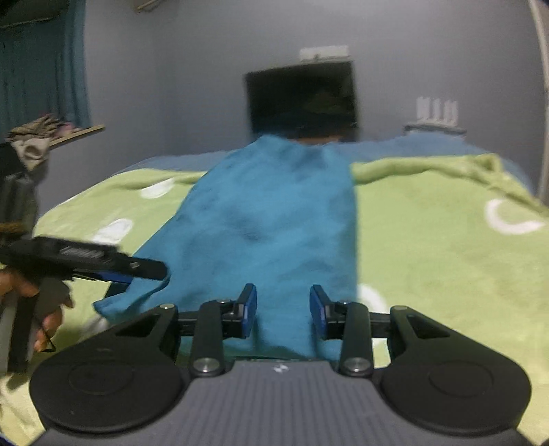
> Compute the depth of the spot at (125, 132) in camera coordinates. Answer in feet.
6.0
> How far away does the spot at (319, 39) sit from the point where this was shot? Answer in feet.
4.6
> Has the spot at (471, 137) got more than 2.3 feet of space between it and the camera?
Yes
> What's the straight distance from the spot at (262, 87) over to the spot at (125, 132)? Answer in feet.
4.2
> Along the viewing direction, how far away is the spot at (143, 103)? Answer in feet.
6.3
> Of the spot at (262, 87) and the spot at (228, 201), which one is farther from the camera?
spot at (262, 87)
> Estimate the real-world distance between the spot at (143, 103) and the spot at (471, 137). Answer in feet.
8.9
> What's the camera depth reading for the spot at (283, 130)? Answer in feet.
5.6
